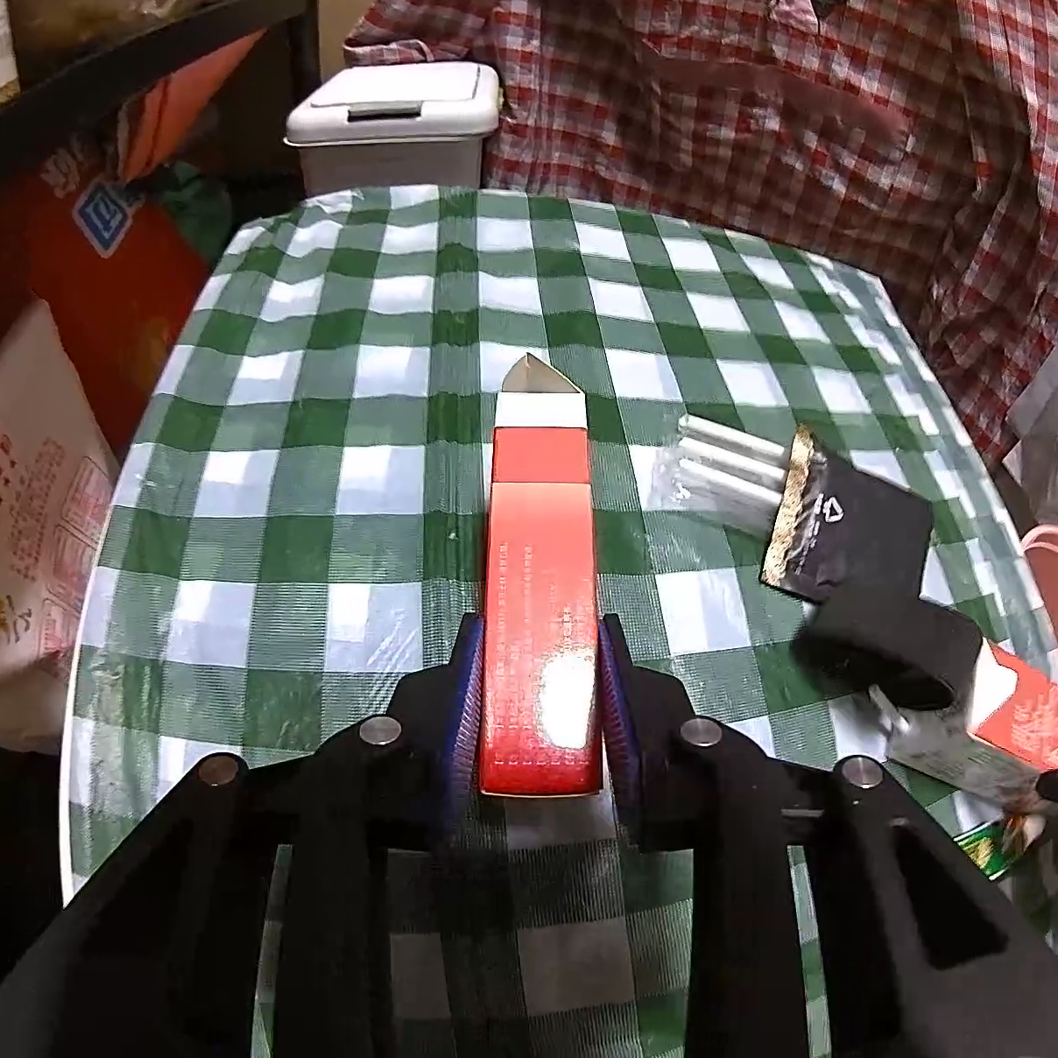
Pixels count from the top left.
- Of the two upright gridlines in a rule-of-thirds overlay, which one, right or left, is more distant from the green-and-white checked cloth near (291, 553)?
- right
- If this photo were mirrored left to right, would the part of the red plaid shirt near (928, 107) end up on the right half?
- no
